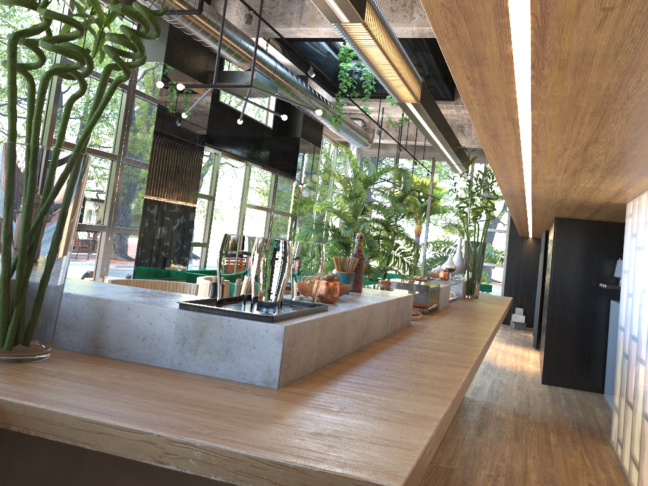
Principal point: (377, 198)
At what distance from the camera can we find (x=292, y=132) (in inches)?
407

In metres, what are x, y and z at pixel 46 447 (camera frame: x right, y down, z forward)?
(-0.89, 0.67, 1.51)

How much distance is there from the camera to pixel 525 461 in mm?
4067

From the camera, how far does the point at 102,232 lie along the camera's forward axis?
6.34m

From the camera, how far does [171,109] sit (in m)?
6.67

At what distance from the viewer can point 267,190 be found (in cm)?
1014

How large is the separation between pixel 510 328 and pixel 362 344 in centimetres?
1074

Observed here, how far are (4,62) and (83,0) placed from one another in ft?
1.03

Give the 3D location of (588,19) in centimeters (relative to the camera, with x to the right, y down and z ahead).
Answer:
(52, -44, 139)

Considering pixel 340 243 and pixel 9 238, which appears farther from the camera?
pixel 340 243

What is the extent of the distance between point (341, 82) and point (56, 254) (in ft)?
27.8

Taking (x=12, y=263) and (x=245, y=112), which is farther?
(x=245, y=112)

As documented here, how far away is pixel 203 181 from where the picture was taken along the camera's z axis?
26.8ft

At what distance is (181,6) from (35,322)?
16.3 ft

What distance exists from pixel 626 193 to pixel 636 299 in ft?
2.60

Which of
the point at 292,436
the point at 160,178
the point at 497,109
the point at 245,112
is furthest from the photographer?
the point at 245,112

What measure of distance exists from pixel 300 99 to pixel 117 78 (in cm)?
736

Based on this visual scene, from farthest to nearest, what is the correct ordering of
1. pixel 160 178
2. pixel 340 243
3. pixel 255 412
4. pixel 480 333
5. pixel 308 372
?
pixel 340 243, pixel 160 178, pixel 480 333, pixel 308 372, pixel 255 412

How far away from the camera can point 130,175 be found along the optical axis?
6.41 meters

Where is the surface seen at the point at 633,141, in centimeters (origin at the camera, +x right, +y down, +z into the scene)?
(118, -26, 260)

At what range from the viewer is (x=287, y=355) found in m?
1.40

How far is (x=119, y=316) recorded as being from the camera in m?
1.50

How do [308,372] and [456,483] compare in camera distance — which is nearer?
[308,372]
